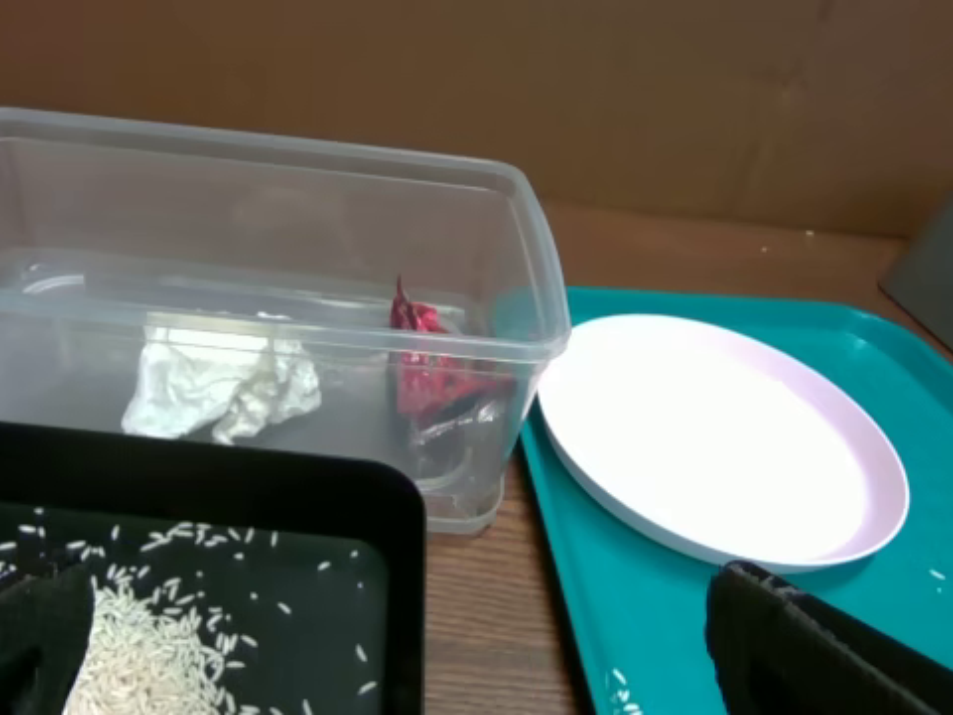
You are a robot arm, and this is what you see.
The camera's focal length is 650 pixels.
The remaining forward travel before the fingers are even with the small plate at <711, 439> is 0.23 meters.
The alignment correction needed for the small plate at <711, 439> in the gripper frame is 0.17 meters to the right and 0.12 meters down.
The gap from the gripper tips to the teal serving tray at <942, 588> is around 0.33 meters.
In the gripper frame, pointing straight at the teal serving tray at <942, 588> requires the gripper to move down.
